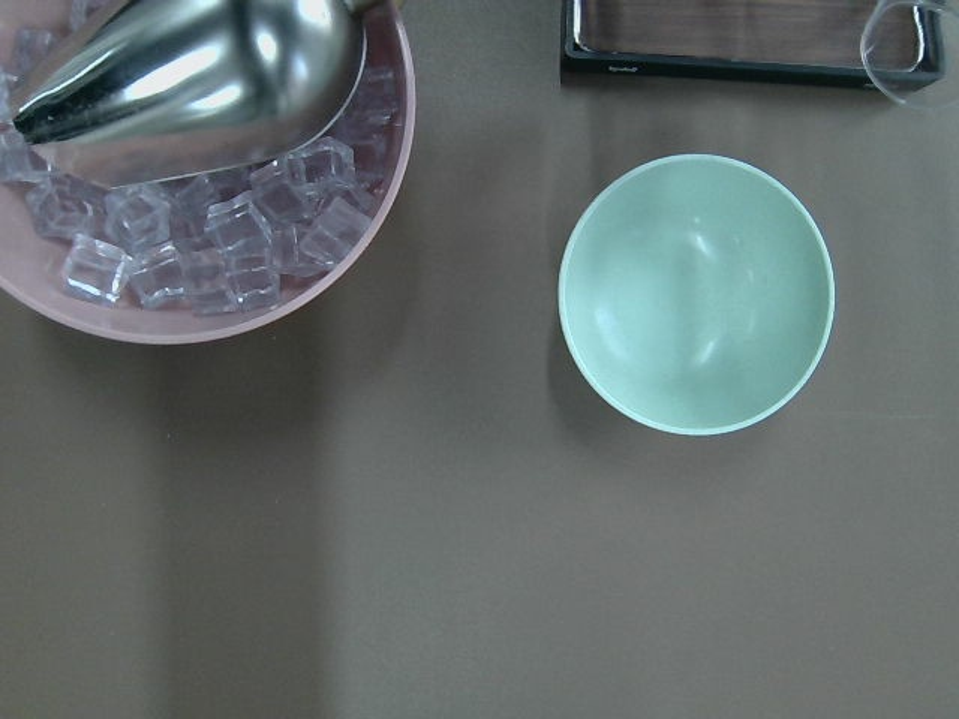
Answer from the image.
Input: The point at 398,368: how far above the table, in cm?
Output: about 0.0 cm
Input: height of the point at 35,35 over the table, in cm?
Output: about 6.5 cm
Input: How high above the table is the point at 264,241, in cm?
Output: about 5.7 cm
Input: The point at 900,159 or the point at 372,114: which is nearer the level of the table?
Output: the point at 900,159
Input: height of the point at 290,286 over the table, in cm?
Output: about 5.5 cm
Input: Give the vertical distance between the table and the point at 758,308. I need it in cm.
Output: about 2.3 cm
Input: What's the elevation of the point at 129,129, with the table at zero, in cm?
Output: about 9.0 cm
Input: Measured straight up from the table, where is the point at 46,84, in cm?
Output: about 9.1 cm
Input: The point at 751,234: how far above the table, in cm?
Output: about 3.1 cm
